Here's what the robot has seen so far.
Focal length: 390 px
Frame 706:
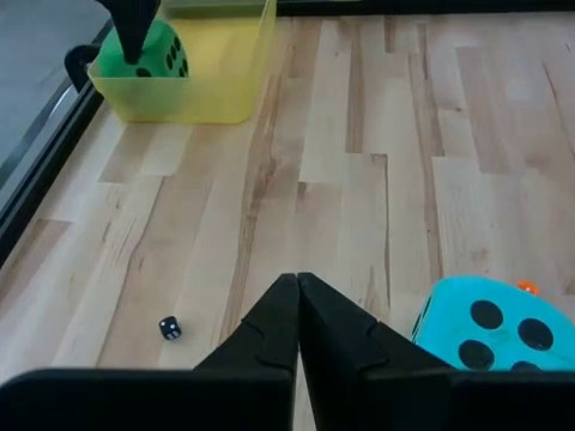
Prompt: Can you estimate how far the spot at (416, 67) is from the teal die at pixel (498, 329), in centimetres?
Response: roughly 36.9 centimetres

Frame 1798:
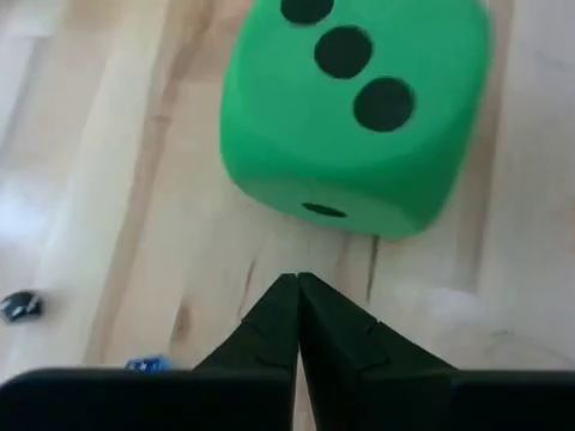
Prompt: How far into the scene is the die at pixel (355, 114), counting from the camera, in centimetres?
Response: roughly 11.3 centimetres

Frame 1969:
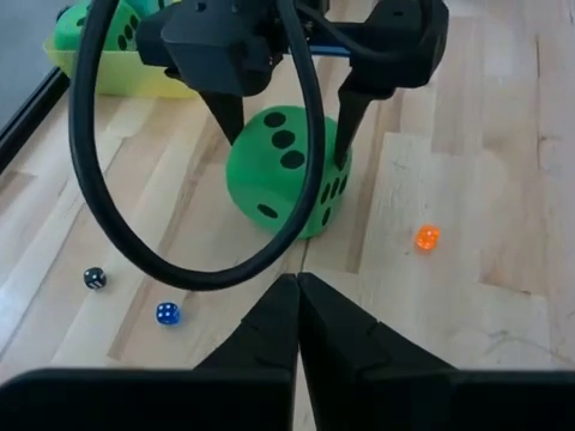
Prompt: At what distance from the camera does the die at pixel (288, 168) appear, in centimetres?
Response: roughly 27.2 centimetres

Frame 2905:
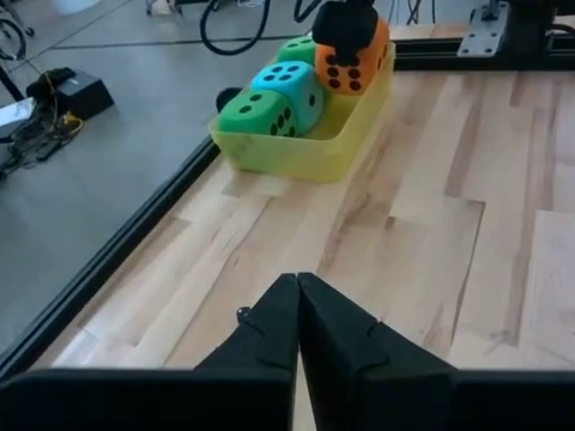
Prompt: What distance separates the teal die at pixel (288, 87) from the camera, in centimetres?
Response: roughly 51.5 centimetres

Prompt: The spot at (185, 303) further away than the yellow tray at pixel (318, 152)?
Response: no

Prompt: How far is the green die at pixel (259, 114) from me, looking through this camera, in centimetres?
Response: roughly 47.5 centimetres

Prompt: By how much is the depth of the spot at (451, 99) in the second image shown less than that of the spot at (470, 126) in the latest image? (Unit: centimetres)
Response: 39.4 centimetres

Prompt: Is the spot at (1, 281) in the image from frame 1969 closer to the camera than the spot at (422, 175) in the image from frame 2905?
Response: yes

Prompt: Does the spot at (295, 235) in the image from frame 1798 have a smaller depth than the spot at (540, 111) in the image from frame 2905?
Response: yes

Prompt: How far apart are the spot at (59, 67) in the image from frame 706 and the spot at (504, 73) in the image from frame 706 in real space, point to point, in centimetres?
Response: roughly 249.2 centimetres

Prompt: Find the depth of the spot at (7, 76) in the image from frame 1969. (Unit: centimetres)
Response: roughly 215.3 centimetres

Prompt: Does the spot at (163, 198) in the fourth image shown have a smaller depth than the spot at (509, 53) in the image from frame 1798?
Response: no

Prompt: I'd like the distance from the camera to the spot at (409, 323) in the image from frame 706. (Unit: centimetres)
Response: roughly 30.4 centimetres

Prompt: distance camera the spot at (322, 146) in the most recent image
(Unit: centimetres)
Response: roughly 44.7 centimetres

